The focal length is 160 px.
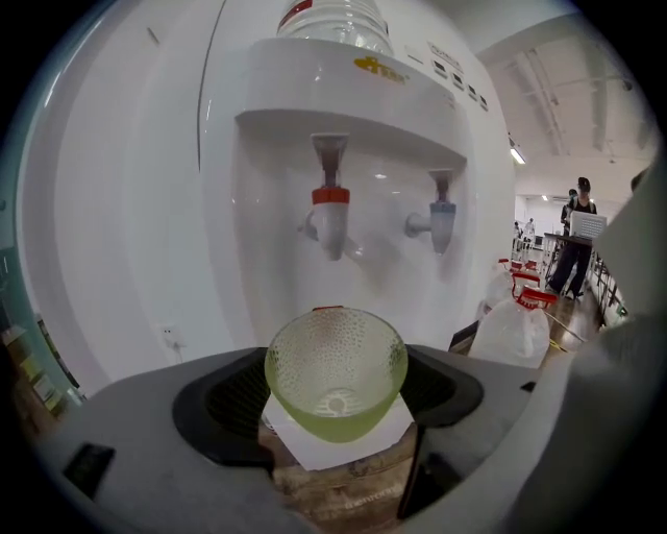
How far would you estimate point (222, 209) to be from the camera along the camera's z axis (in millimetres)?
97

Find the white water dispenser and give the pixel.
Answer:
(344, 95)

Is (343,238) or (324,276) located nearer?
(343,238)

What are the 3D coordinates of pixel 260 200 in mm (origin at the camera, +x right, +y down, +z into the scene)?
(-60, -54, 116)

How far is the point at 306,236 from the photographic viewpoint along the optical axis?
0.143m

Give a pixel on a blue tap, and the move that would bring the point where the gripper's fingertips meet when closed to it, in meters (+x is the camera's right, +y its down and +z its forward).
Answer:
(443, 220), offset (0.092, -0.096, 0.015)

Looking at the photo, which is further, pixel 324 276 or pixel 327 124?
pixel 324 276

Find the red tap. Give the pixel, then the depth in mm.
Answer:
(330,214), 95 mm

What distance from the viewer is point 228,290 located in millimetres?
120

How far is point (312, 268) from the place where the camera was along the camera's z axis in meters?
0.152

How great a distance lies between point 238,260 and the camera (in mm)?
114

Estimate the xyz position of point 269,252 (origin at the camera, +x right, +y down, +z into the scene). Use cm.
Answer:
(-5.8, -1.3, 13.5)

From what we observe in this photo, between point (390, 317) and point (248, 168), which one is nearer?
point (248, 168)

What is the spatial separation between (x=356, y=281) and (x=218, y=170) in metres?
0.159

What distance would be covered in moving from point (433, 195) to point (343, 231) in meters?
0.144

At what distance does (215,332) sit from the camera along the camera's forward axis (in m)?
0.152

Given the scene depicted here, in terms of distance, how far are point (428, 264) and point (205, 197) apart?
0.244 meters

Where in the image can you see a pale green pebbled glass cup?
(336, 377)

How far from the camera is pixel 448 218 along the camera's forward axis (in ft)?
0.402

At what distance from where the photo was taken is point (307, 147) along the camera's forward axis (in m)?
0.117

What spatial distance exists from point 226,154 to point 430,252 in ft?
0.769
